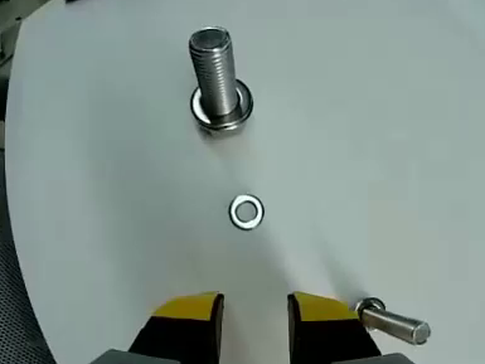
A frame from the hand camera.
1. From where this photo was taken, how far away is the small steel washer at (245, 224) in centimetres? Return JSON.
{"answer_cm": 14.3}
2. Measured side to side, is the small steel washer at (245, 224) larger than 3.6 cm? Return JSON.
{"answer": false}
